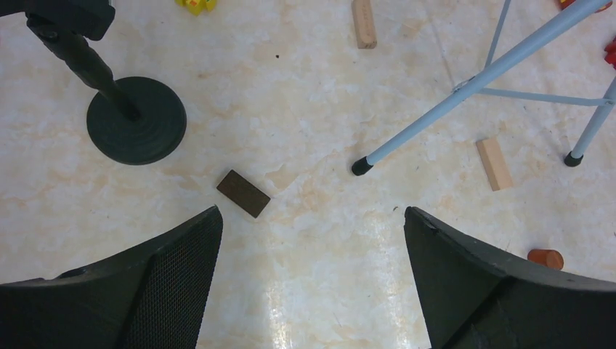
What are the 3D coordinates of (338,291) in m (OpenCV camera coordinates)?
(0.032, 0.145, 0.387)

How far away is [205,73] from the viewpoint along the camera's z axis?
41.2 centimetres

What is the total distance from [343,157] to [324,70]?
0.423ft

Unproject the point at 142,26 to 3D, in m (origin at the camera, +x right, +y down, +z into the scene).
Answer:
(-0.225, -0.194, 0.409)

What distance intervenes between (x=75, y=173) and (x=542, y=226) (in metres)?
0.626

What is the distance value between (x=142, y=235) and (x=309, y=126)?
0.800 feet

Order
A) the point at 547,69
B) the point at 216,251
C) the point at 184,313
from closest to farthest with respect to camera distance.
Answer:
the point at 184,313 → the point at 216,251 → the point at 547,69

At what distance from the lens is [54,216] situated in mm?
347

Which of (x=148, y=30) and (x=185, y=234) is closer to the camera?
(x=185, y=234)

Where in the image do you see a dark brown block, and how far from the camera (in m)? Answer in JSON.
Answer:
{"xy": [242, 193], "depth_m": 0.377}

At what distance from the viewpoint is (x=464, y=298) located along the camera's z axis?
0.092 metres

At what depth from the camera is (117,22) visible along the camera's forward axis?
403mm

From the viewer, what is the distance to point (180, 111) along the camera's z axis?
0.386 meters

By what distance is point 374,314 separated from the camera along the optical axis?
38.9cm

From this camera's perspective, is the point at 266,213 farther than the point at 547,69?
No

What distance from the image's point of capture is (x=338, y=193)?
412 millimetres

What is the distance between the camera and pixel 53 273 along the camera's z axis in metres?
0.336

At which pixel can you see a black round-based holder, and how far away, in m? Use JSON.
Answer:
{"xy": [136, 121], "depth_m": 0.367}

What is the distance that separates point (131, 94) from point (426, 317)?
39.3 cm
